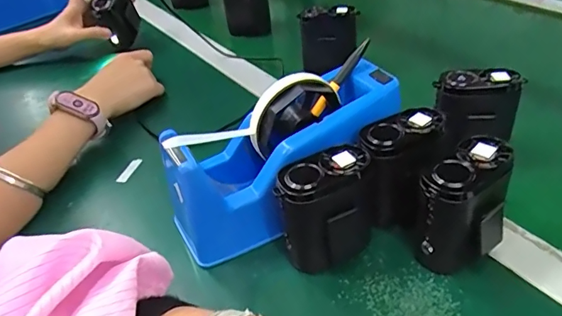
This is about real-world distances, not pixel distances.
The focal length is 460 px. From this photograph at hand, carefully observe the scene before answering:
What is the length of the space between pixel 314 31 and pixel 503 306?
371 millimetres

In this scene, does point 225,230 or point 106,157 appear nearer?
point 225,230

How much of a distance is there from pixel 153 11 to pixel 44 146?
436mm

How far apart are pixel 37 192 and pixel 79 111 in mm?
93

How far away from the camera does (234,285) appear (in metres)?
0.371

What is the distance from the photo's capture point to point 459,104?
1.315 feet

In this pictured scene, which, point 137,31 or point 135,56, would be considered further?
point 137,31

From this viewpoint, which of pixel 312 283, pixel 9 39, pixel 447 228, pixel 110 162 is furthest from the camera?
pixel 9 39

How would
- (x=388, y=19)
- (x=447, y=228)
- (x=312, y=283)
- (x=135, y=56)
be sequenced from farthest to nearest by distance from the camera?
1. (x=388, y=19)
2. (x=135, y=56)
3. (x=312, y=283)
4. (x=447, y=228)

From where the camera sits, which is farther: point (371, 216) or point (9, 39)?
point (9, 39)

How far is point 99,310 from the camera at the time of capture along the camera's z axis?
9.28 inches

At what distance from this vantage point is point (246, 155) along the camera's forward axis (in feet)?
1.281

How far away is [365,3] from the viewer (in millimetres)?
1113

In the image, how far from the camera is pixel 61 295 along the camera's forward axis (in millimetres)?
236

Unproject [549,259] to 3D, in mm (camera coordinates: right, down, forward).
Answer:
(193, 73, 333)

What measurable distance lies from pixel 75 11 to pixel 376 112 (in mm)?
510

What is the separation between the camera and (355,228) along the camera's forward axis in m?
0.333

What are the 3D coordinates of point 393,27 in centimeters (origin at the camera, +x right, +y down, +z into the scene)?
(25.5, -29.5, 104.8)

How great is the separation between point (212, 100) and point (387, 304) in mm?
383

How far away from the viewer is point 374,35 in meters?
1.124

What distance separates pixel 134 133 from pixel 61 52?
0.282m

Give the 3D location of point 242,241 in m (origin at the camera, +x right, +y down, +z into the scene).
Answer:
(-0.030, 0.066, 0.367)

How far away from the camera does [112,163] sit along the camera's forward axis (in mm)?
473
